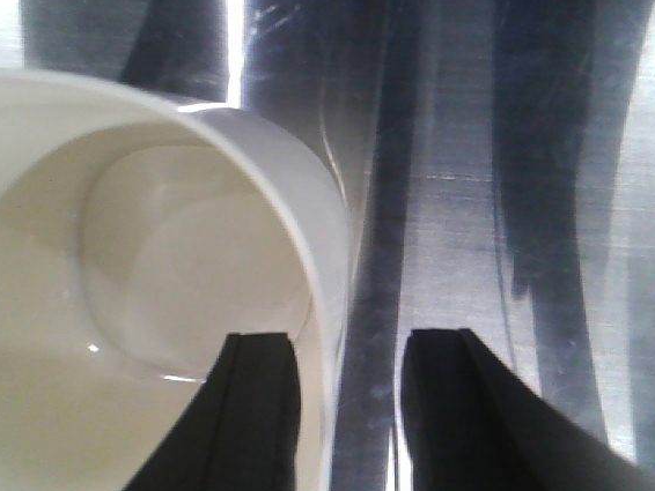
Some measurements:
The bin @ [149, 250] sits 23 cm from the camera.
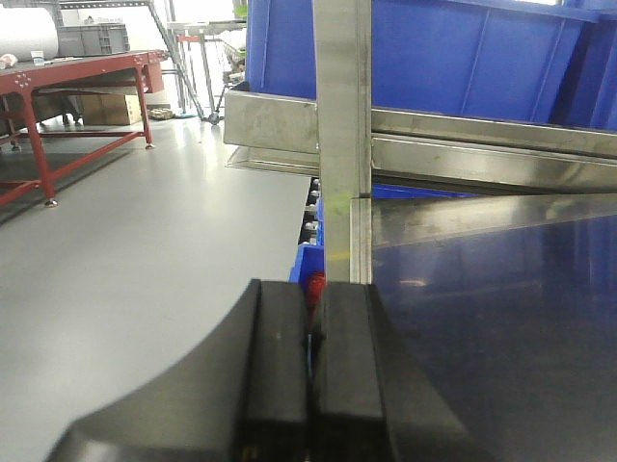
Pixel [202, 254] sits 224 cm from the camera.
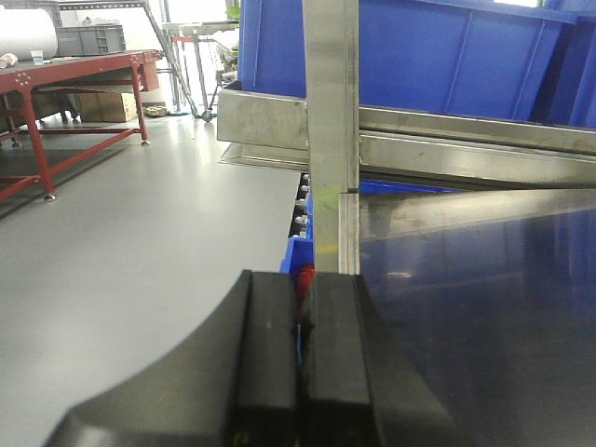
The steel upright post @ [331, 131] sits 57 cm from the camera.
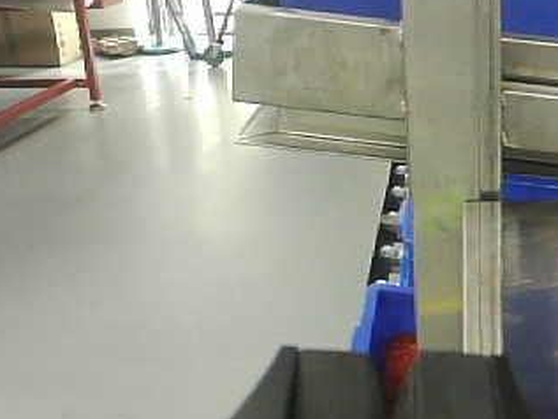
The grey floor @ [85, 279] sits 241 cm from the camera.
